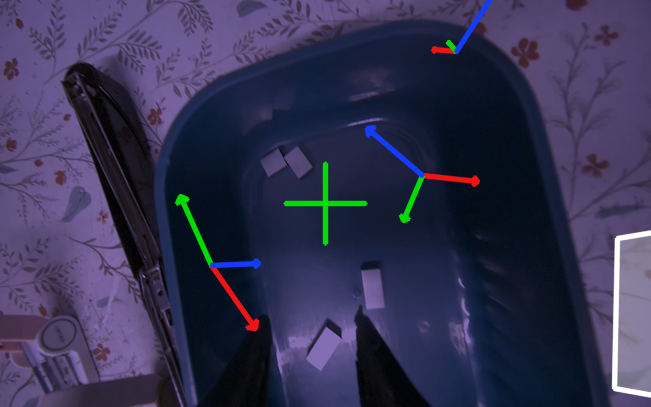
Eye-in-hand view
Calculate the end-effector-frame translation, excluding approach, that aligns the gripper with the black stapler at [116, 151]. Left 129 millimetres; up 45 millimetres
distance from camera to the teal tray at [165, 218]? Roughly 104 millimetres
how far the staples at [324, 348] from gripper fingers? Roughly 74 millimetres
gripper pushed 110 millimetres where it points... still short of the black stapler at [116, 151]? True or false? False
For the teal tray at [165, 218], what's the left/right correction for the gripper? Left 65 millimetres
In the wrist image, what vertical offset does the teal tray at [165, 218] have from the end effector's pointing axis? Up 33 millimetres
